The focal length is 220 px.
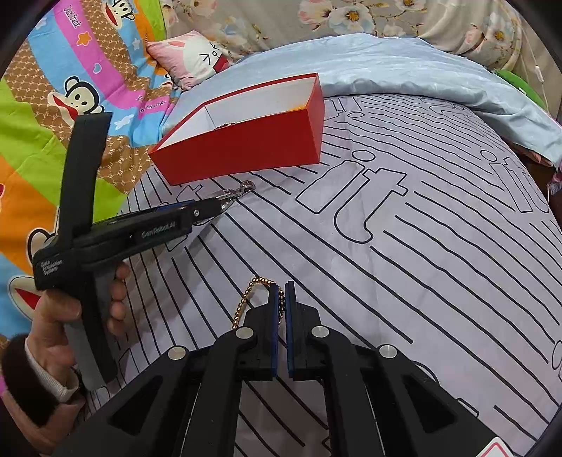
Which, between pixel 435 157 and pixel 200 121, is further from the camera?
pixel 200 121

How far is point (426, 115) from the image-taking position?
24.1cm

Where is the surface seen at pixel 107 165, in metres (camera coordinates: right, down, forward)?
(-0.416, -0.171, 0.374)

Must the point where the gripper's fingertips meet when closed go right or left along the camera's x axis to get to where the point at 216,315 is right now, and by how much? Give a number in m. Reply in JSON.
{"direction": "left", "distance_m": 0.052}

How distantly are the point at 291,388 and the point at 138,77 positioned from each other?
98.0cm

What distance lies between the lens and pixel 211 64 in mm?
743

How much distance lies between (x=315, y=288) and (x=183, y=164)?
0.756ft

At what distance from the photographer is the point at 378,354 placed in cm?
6.4

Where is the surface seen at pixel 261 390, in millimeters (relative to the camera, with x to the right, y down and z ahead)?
(-13, 99, 115)

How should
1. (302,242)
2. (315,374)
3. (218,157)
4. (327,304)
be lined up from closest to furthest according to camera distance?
(315,374)
(327,304)
(302,242)
(218,157)

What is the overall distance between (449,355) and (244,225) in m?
0.199

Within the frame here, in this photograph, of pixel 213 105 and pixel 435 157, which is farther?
pixel 213 105

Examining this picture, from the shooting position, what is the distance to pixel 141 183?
1.133 ft

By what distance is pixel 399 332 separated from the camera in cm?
11.4

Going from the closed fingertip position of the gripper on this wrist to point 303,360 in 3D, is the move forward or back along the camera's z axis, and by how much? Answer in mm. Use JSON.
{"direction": "back", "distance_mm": 61}

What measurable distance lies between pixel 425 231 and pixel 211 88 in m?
0.686

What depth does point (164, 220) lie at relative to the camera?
12.6 cm

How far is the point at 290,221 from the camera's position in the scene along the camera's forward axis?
0.623 ft

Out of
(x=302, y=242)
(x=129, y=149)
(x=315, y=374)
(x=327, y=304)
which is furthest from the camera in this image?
(x=129, y=149)

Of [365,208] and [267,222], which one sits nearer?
[365,208]

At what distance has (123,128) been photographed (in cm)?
41.0

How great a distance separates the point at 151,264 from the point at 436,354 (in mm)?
271

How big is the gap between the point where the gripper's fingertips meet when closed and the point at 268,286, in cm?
3.3

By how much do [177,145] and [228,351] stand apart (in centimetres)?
24.9

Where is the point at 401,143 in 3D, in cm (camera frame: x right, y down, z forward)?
(14.0, -10.9, 21.2)

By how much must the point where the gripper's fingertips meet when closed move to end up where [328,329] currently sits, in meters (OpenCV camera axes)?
(0.017, -0.001, -0.051)

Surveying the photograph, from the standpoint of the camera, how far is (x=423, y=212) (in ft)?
0.509
